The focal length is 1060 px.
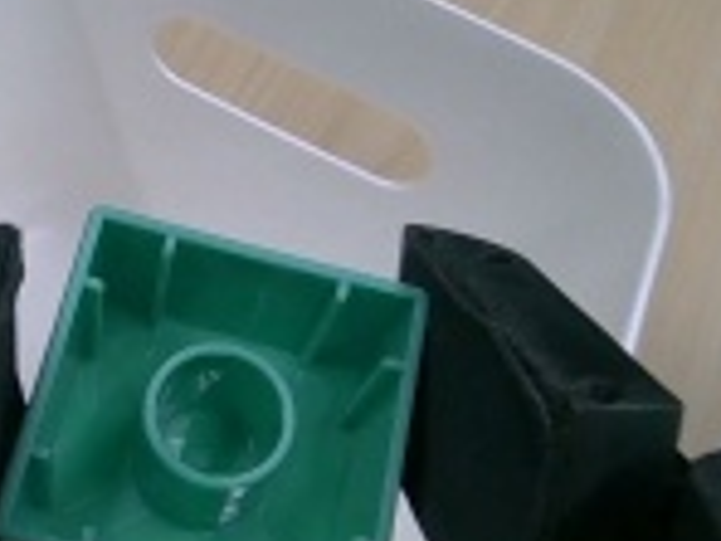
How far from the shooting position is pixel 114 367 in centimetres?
10.2

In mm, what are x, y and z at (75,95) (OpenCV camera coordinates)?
(-84, -52, 303)

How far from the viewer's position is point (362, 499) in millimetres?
94

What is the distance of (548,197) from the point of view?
0.895ft

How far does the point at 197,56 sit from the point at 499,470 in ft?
1.19

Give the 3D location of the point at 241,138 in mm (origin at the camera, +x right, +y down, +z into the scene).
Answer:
(-35, -38, 303)

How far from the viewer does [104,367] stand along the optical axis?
0.10 m

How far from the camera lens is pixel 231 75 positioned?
16.74 inches

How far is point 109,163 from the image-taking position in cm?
32.8

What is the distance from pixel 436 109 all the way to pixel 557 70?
0.03 meters

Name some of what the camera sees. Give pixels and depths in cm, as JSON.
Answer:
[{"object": "green block", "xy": [211, 426], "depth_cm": 9.9}]

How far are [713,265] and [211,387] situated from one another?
1.210 ft

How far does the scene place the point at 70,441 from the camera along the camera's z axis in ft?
0.31

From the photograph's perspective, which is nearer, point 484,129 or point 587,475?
point 587,475

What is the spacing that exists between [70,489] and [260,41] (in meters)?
0.20

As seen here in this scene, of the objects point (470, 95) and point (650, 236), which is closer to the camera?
point (650, 236)

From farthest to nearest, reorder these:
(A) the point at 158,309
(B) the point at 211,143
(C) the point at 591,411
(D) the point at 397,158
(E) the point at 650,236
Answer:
(D) the point at 397,158
(B) the point at 211,143
(E) the point at 650,236
(A) the point at 158,309
(C) the point at 591,411

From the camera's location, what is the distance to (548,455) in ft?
0.26
